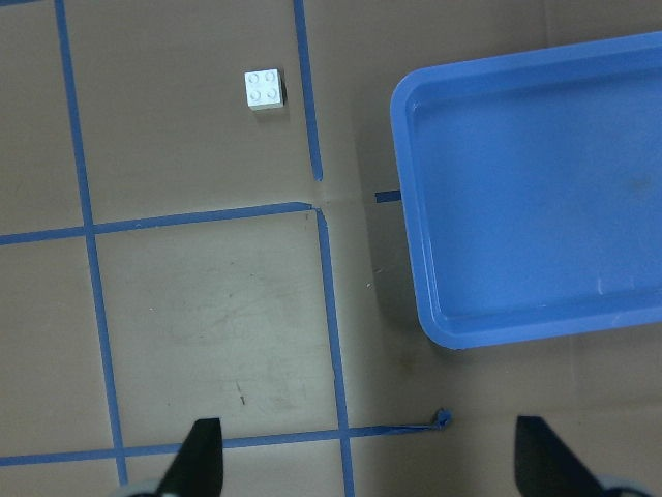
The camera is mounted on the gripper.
In the camera view, is neither 'the gripper is right of the matching white studded plastic brick near (263, 83)' nor 'the matching white studded plastic brick near (263, 83) is left of the gripper' false?
Answer: yes
Relative to the shallow blue plastic tray near (530, 152), is steering to the right a move away from or toward it?
Answer: toward
